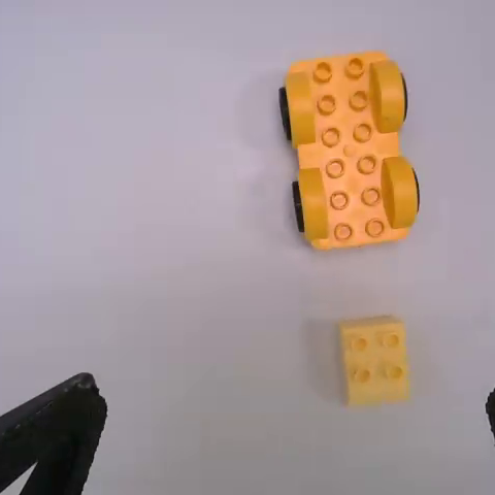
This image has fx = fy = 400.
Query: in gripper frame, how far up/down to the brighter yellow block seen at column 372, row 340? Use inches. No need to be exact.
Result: down by 2 inches
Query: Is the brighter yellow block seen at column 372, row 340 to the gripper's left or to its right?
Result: right
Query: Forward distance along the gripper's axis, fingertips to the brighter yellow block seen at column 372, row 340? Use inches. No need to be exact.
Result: about 4 inches
